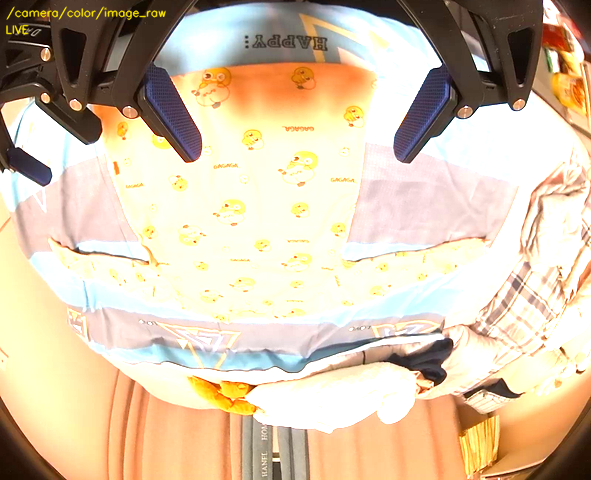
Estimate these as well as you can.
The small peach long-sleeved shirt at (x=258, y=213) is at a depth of 30.4 centimetres.
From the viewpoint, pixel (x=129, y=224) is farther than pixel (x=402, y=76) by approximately 10.0 centimetres.
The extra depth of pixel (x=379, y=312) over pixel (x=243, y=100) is 28.0 centimetres.
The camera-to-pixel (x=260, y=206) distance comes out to 29.8 centimetres.
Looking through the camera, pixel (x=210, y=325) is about 48.8 centimetres away.
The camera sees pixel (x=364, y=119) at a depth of 23.1 centimetres.
